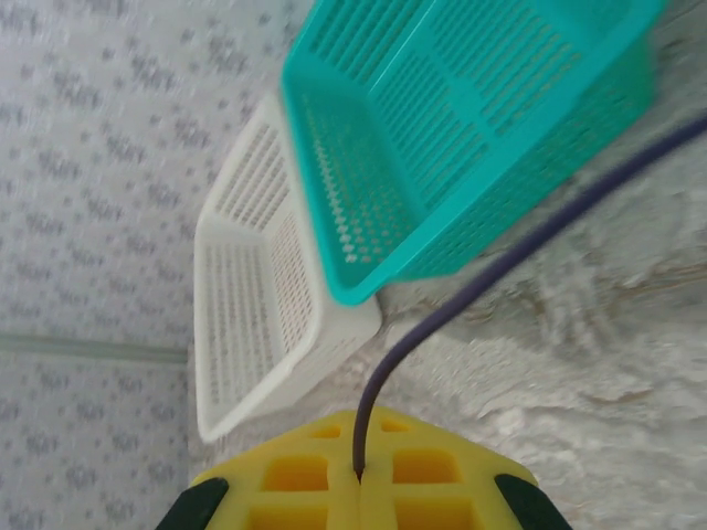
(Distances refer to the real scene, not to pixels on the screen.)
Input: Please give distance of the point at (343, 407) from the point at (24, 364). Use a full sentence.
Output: The direct distance between the point at (343, 407) and the point at (24, 364) works out to 68.0 cm.
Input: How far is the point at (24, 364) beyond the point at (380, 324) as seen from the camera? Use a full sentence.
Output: Taking the point at (380, 324) as the reference, the point at (24, 364) is farther away by 36.4 cm.
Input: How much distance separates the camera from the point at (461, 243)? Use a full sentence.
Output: The distance between the lens and the point at (461, 243) is 30.4 cm.
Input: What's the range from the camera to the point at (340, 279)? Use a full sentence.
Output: The estimated depth of the point at (340, 279) from the camera is 32.0 cm.
